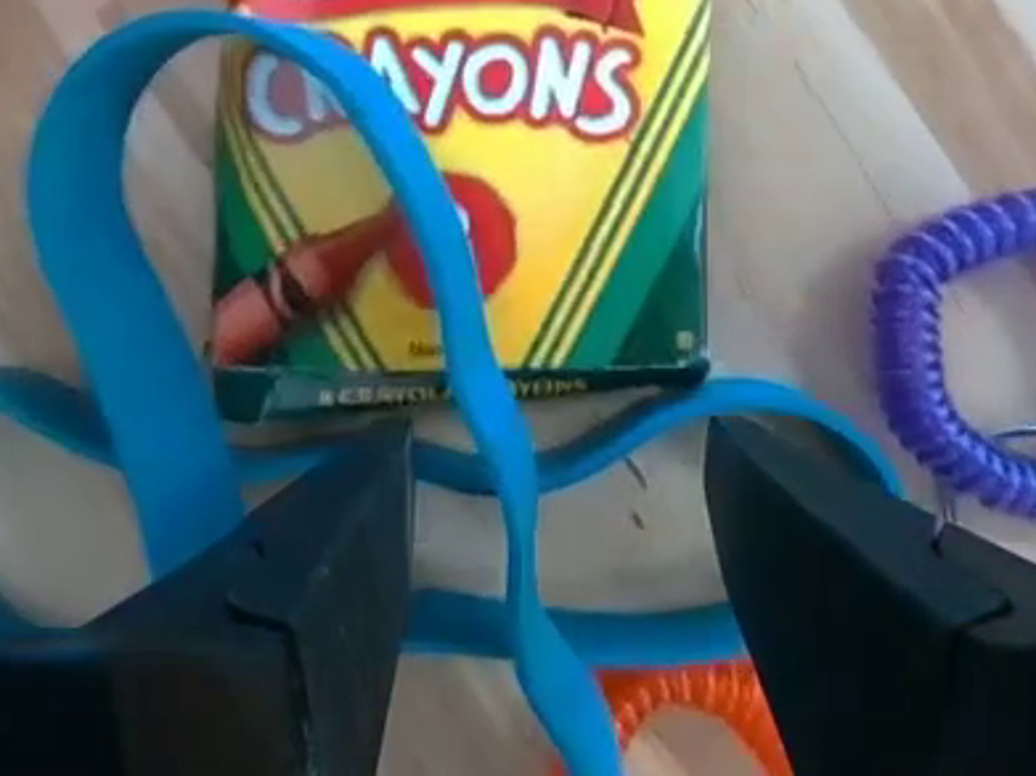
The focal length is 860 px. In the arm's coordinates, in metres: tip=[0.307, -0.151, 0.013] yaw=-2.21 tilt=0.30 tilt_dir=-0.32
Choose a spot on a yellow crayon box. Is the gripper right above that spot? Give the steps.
Yellow crayon box: at (465, 88)
Spot straight below the gripper: (577, 412)
Error right in the picture ≈ -0.015 m
Error up in the picture ≈ 0.045 m
Picture right, in the arm's axes = (cos(yaw), sin(yaw)) = (cos(-2.21), sin(-2.21)) = (-0.597, -0.803)
Picture up, in the arm's axes = (-sin(yaw), cos(yaw)) = (0.803, -0.597)
Move = error right * picture right + error up * picture up = -0.015 * (-0.597, -0.803) + 0.045 * (0.803, -0.597) = (0.045, -0.015) m
Target = tip + move = (0.307, -0.151) + (0.045, -0.015) = (0.352, -0.166) m
Distance to move = sqrt(0.045^2 + (-0.015)^2) = 0.047 m
Lined up (within 0.02 m)? 0.047 >= 0.02, so no
